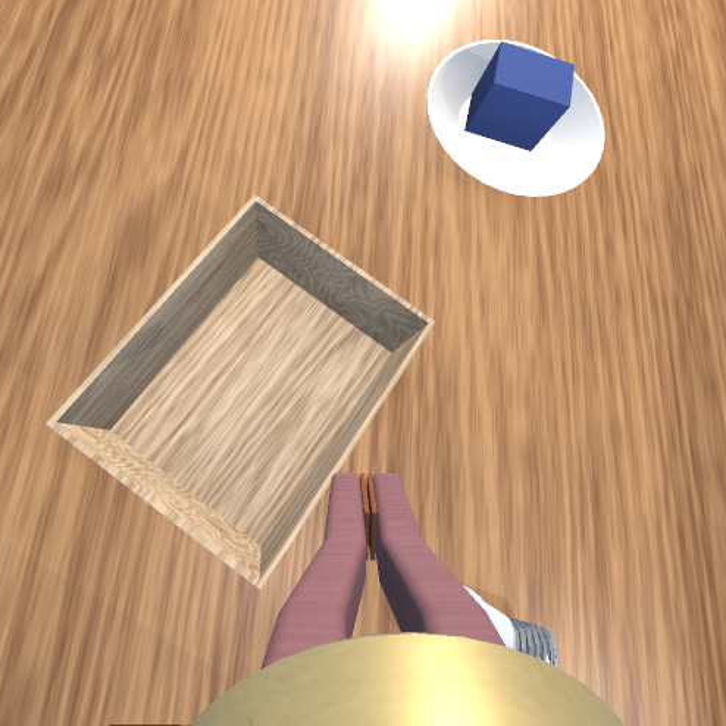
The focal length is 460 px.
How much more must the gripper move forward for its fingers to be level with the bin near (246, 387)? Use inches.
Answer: The bin near (246, 387) is 6.3 inches ahead.
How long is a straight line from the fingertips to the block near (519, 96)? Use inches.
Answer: Approximately 12.4 inches.
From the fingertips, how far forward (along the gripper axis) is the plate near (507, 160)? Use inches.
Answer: Estimated 11.0 inches.
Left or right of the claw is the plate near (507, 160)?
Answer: Right, judging by the image.
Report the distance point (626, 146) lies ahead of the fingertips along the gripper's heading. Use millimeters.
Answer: Looks like 311 millimeters.
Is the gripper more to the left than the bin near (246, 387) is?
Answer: No.
